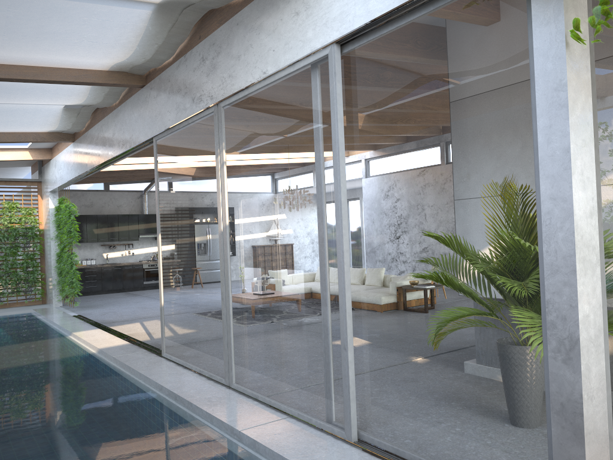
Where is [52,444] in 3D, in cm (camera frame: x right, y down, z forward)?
(-191, 161, 398)

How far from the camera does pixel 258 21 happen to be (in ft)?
14.5

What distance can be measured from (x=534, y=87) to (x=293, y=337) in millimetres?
2527

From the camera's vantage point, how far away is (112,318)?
1021cm

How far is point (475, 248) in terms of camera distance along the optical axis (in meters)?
2.84

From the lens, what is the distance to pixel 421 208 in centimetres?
315

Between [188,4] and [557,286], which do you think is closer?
[557,286]

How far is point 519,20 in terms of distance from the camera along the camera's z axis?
8.50 feet

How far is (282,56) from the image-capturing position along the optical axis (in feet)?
13.6

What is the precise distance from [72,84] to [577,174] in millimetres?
5945

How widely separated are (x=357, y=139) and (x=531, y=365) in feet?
5.88

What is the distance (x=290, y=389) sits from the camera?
4.22 m

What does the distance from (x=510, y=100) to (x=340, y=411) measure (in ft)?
7.60

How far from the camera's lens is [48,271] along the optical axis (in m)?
13.0

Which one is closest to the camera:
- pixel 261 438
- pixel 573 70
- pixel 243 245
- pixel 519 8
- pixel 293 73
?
pixel 573 70

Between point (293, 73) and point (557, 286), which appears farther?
point (293, 73)

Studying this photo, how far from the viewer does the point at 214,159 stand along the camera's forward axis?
17.2 feet

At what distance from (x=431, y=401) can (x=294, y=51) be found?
2646mm

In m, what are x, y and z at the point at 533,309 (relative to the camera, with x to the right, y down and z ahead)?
(1.10, 0.39, 2.58)

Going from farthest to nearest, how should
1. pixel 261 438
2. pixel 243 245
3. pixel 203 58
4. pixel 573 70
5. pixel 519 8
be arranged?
1. pixel 203 58
2. pixel 243 245
3. pixel 261 438
4. pixel 519 8
5. pixel 573 70

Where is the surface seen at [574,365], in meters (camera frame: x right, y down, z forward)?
(1.17, 0.59, 2.32)

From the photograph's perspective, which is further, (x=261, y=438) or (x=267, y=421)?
(x=267, y=421)

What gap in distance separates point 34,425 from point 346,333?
2831mm
